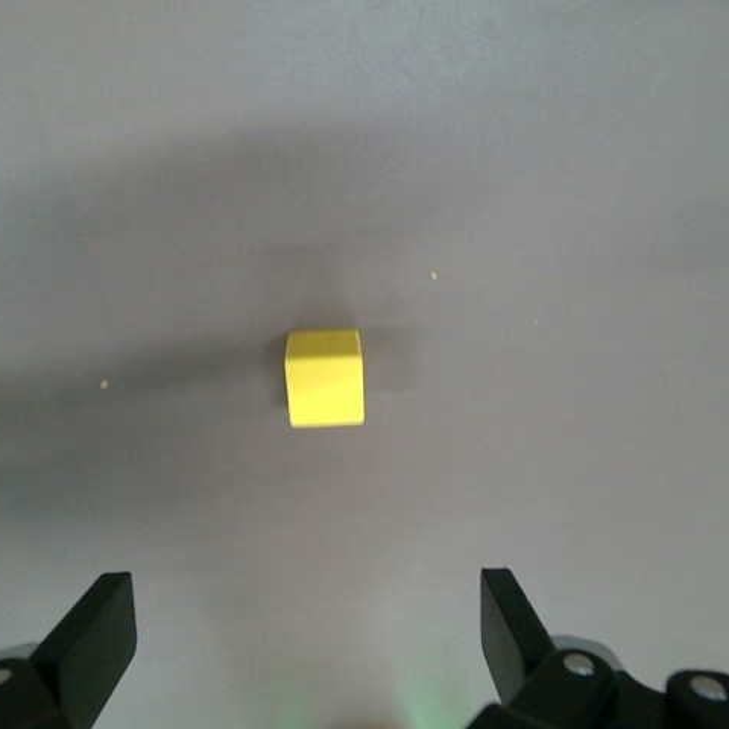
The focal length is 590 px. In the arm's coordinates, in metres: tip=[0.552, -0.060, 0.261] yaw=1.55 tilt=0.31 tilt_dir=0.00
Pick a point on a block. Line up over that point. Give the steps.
Block: pixel (324, 357)
Going straight down, the gripper lands at: (323, 295)
Gap right in the picture ≈ 0.000 m
Gap up in the picture ≈ -0.026 m
Picture right, in the arm's axes = (cos(yaw), sin(yaw)) = (cos(1.55), sin(1.55)) = (0.021, 1.000)
Picture up, in the arm's axes = (-sin(yaw), cos(yaw)) = (-1.000, 0.021)
Move = gap right × picture right + gap up × picture up = 0.000 × (0.021, 1.000) + (-0.026) × (-1.000, 0.021) = (0.026, -0.001) m
New position = tip + move = (0.552, -0.060) + (0.026, -0.001) = (0.578, -0.061) m
Length of the move = √(0.026² + (-0.001)²) = 0.026 m
Lined up already (within 0.02 m)? 0.026 ≥ 0.02, so no
